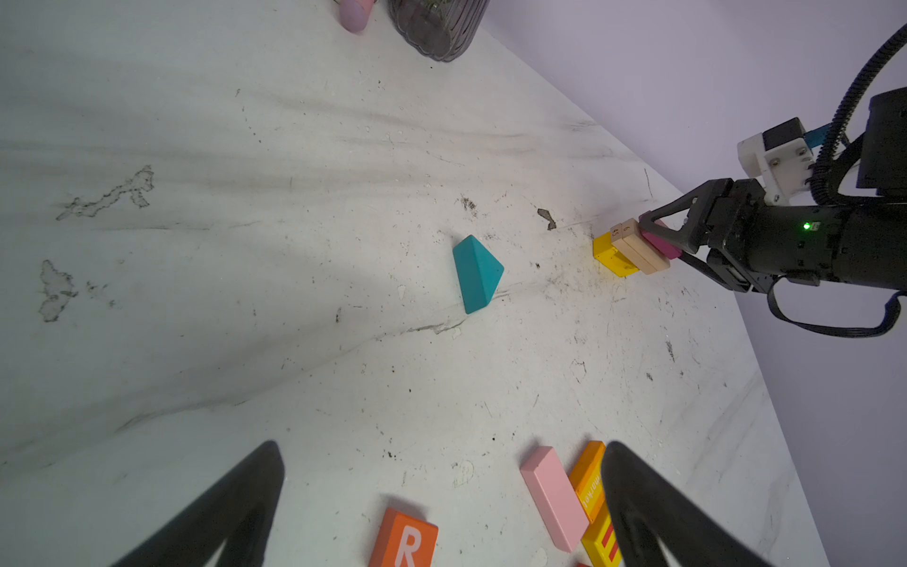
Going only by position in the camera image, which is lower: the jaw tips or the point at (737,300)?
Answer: The jaw tips
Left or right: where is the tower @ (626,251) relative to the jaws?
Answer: Right
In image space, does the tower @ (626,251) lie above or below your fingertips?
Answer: Above
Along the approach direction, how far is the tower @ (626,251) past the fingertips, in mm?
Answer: 303 mm
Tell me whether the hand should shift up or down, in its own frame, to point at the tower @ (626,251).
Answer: Down
